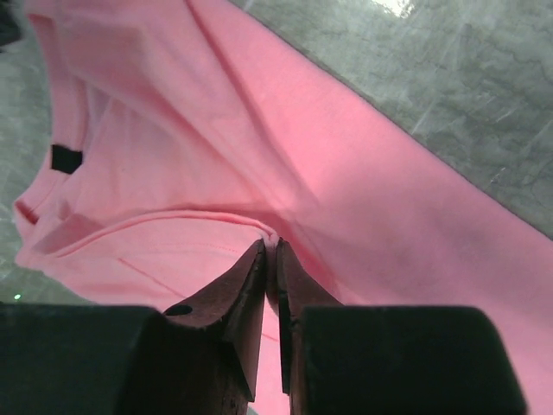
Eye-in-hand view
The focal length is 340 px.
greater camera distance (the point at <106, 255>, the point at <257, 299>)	the point at <106, 255>
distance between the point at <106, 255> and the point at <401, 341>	8.8 in
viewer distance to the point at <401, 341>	1.2 in
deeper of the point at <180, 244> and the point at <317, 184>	the point at <180, 244>
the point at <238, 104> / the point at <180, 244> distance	3.4 in
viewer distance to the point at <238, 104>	5.8 in
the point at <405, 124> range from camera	5.4 in
